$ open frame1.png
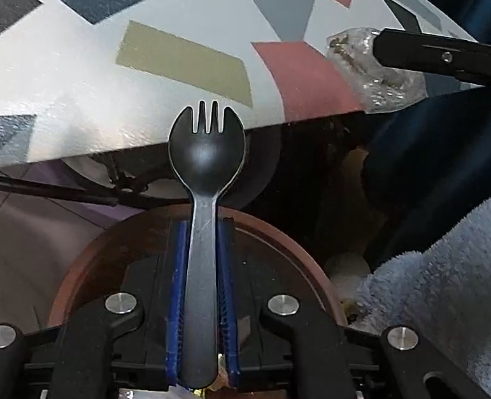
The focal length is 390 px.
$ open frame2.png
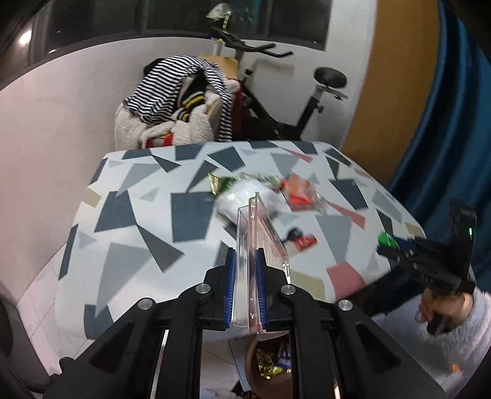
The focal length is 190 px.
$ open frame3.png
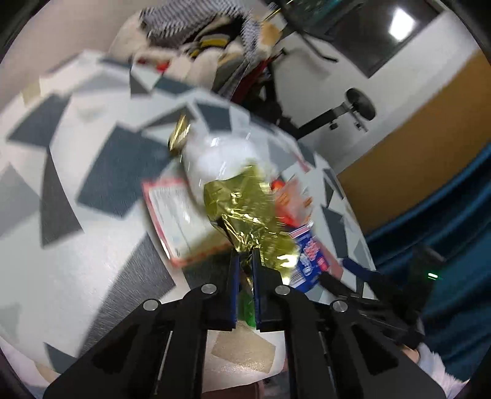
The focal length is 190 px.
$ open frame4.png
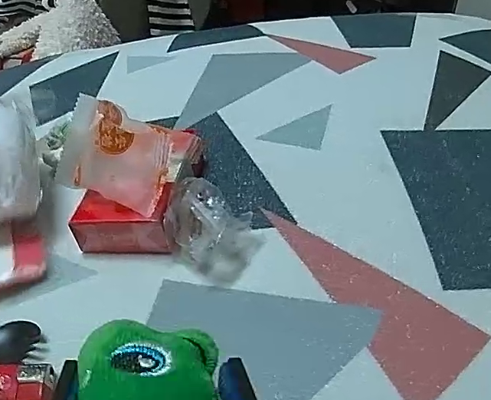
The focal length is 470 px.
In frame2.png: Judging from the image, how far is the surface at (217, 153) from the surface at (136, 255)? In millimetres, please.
414 millimeters
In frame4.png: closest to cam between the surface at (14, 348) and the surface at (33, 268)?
the surface at (14, 348)
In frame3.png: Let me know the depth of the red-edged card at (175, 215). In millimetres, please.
193 millimeters
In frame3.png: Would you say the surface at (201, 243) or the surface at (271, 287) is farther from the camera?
the surface at (201, 243)
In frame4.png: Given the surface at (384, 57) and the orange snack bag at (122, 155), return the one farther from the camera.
the surface at (384, 57)
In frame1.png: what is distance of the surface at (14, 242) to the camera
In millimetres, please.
594 millimeters
